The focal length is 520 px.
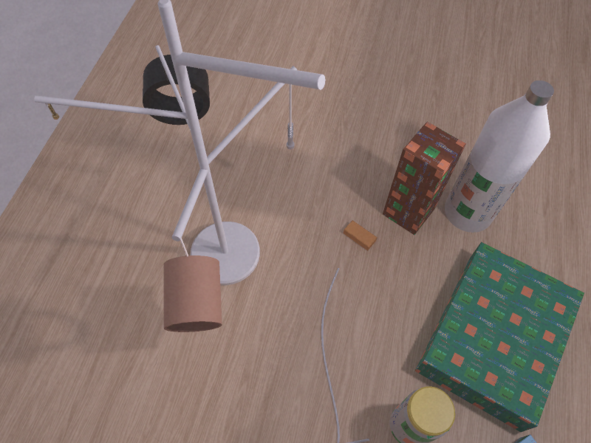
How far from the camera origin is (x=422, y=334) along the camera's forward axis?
826mm

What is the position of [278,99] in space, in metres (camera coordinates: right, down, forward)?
(-0.036, -0.251, 1.065)

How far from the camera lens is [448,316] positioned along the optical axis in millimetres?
778

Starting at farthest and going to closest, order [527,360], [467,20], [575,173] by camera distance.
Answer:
[467,20]
[575,173]
[527,360]

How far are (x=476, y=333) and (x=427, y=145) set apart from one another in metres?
0.287

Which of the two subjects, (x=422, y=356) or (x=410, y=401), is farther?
(x=422, y=356)

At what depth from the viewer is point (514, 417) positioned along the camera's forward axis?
72.3cm

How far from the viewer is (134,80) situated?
1085 millimetres

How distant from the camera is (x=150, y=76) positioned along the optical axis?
718 millimetres

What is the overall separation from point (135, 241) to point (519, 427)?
0.674 meters

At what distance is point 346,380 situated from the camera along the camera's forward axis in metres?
0.789

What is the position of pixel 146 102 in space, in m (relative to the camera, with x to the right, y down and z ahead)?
(-0.211, -0.168, 0.735)

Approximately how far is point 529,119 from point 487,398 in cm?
38.6

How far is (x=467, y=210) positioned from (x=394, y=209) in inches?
4.75

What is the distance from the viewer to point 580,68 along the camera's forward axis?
1.118m

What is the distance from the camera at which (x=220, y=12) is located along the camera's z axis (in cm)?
119.3

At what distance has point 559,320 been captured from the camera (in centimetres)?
77.8

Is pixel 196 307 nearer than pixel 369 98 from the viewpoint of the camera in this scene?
Yes

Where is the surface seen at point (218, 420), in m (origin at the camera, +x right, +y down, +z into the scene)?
(-0.113, 0.292, 0.759)

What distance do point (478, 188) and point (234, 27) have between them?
2.213ft

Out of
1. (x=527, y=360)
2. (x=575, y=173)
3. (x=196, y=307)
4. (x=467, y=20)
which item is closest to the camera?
(x=196, y=307)

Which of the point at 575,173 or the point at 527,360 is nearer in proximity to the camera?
the point at 527,360

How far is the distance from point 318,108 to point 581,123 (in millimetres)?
529
